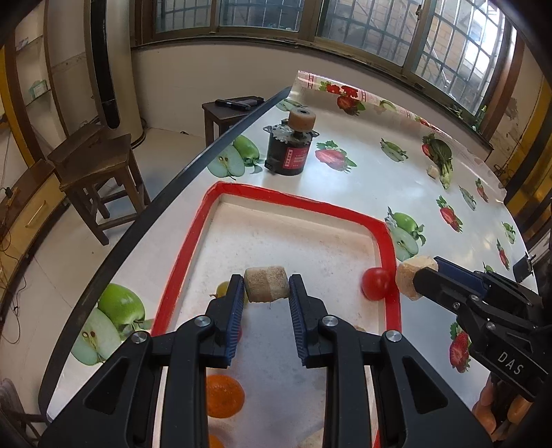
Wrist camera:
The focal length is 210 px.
the red-rimmed tray at (x=297, y=201) vs the tan cork-like chunk at (x=266, y=283) farther ... The red-rimmed tray
pixel (x=419, y=279)–the tan cork-like chunk at (x=266, y=283) distance ... 4.2 inches
distance camera to the cork wheel at (x=302, y=120) ... 9.2 inches
pixel (x=411, y=298) z distance from camera ... 5.1 inches
straight-line distance the red-rimmed tray at (x=297, y=201) to the red tomato at (x=376, y=283) ... 4.6 inches
the red tomato at (x=376, y=283) z-depth ... 7.1 inches
depth reading for pixel (x=206, y=168) ... 9.8 inches
